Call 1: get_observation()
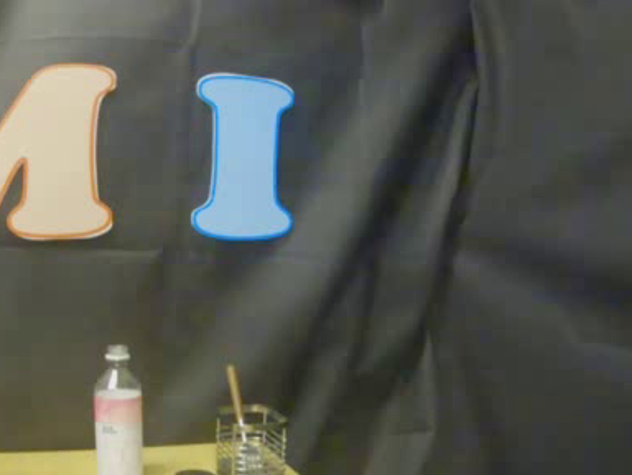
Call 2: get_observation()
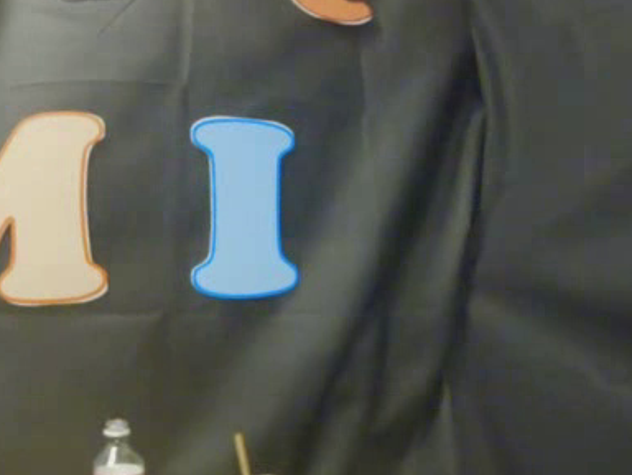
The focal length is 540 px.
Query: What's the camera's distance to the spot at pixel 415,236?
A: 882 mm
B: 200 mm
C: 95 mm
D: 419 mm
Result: A: 882 mm
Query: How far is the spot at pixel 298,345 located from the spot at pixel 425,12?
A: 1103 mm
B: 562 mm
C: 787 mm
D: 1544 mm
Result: C: 787 mm
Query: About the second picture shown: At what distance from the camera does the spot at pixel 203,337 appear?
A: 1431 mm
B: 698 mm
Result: B: 698 mm
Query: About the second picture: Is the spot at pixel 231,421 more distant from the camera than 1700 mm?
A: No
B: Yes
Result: A: No
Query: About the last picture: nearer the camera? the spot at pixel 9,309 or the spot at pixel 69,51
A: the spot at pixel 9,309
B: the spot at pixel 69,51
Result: A: the spot at pixel 9,309
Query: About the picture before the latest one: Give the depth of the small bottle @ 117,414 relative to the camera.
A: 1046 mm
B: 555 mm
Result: B: 555 mm
